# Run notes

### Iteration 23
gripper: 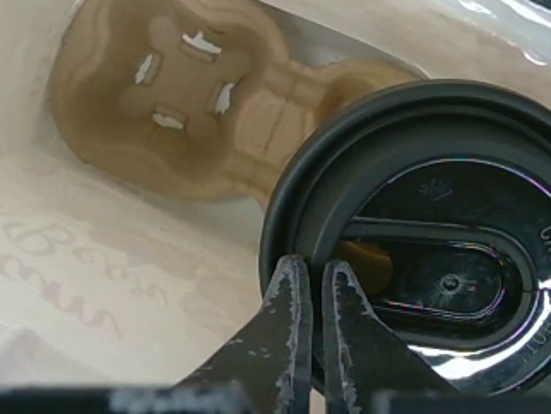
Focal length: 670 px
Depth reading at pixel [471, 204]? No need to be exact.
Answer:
15cm
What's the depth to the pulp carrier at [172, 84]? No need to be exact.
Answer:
37cm

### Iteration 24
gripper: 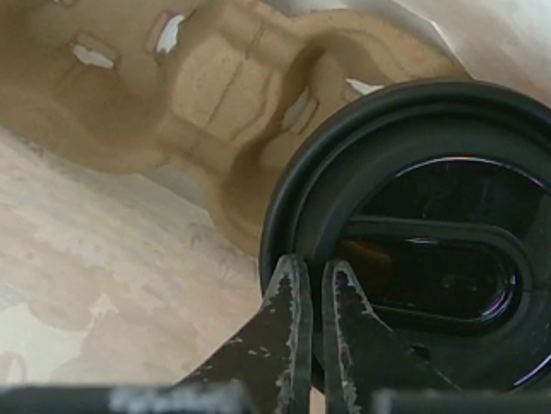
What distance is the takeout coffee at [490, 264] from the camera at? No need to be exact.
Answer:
15cm
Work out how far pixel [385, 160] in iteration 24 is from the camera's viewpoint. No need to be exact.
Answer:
15cm
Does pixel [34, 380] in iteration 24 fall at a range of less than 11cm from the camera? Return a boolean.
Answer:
false
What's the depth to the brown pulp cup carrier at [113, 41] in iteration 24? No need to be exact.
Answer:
27cm
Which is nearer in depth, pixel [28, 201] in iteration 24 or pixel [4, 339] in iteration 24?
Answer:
pixel [4, 339] in iteration 24
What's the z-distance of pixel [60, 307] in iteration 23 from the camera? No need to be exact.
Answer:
19cm
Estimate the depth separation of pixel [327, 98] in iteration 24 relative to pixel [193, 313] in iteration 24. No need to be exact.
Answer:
5cm
